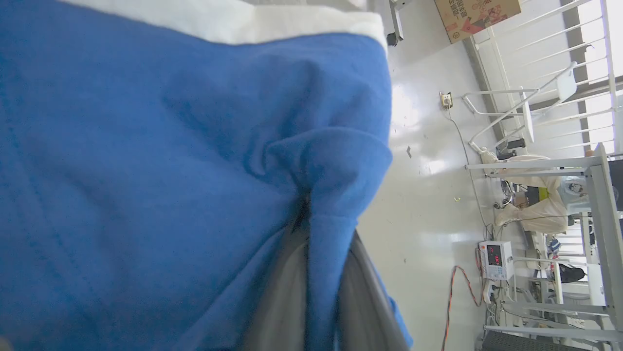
[INFO] point (x=470, y=23) camera distance: 179 cm
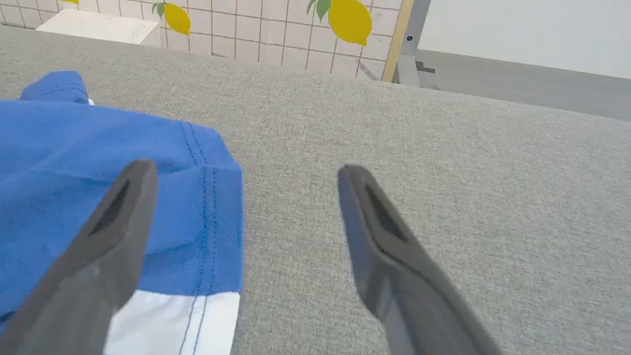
[INFO] the hem at (x=173, y=335) camera distance: 18 cm
